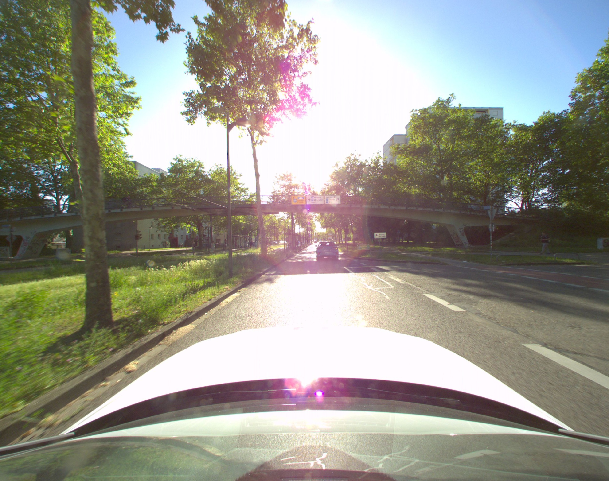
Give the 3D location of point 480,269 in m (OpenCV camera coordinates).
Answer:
(8.15, 1.40, 10.79)

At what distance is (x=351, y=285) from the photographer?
293 inches

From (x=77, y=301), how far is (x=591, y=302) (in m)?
11.5

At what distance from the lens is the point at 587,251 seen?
59.8 ft

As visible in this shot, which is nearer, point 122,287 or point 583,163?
point 122,287

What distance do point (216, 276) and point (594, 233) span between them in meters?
36.9

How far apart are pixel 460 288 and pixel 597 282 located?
182 inches

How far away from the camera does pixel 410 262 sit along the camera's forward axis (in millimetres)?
14347

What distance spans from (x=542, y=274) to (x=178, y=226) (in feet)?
140

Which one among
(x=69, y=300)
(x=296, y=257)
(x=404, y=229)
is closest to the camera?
(x=69, y=300)

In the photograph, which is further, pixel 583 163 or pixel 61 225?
pixel 61 225

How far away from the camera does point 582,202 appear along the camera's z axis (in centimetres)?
2518

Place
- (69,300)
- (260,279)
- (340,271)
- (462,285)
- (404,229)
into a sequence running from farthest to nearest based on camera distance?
(404,229) > (340,271) > (260,279) > (462,285) > (69,300)

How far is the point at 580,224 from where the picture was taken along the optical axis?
939 inches

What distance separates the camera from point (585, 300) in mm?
5243

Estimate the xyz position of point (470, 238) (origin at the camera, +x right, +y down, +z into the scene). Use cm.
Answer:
(2343, -13, 3313)

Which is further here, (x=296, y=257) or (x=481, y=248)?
(x=481, y=248)

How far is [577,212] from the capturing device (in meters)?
23.8

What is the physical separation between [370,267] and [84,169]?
11.2 metres

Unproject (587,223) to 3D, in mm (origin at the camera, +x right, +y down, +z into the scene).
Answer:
(29265, -1613, 23909)

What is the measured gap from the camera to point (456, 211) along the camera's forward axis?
27186mm

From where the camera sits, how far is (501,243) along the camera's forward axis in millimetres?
25572

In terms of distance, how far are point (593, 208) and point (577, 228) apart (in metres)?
3.13
